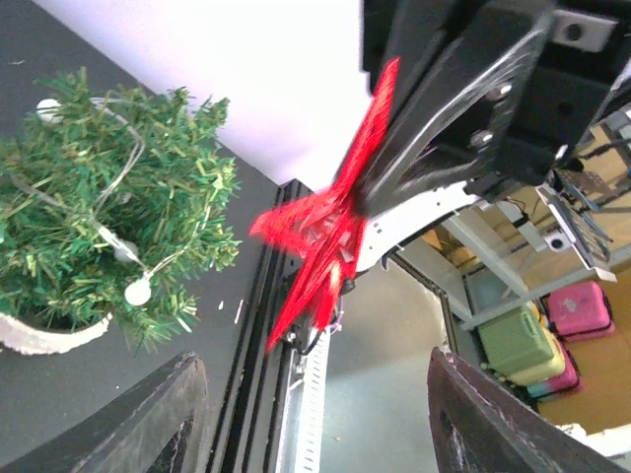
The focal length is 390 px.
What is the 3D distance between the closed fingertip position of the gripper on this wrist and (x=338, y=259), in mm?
49

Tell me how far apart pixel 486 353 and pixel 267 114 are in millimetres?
2700

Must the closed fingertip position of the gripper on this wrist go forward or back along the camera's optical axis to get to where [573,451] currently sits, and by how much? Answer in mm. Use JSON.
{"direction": "back", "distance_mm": 43}

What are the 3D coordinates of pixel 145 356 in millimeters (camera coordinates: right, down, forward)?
(-196, 133, 440)

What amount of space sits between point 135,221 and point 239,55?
53.6 centimetres

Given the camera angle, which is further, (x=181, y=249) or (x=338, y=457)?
(x=338, y=457)

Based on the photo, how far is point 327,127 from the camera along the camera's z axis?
0.79m

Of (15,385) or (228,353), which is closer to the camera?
(15,385)

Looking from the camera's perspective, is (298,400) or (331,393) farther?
(331,393)

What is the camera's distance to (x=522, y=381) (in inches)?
114.14

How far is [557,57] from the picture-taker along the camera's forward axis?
141 mm

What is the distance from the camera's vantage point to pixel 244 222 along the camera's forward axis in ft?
2.24

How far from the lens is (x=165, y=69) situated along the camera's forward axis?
0.73 m

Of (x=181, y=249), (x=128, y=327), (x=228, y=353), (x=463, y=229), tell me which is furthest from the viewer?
(x=463, y=229)

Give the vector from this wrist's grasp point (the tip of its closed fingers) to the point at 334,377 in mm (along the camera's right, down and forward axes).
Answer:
(28, 192, 533)

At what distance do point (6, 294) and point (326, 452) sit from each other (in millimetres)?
452

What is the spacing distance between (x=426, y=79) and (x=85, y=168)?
180mm

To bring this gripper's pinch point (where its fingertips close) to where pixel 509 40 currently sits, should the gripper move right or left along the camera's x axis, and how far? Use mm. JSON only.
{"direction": "right", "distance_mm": 58}

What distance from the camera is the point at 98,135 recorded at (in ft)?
0.79

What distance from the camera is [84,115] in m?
0.22

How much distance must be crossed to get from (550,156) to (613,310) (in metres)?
3.64

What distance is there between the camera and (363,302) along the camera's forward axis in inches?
31.70

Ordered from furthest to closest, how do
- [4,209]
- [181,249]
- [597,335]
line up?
[597,335] → [181,249] → [4,209]

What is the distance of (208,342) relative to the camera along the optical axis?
50.7cm

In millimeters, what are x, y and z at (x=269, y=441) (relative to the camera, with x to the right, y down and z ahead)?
(-60, 257, 490)

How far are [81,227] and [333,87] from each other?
606 millimetres

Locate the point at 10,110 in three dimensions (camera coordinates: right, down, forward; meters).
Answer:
(-0.386, -0.162, 0.482)
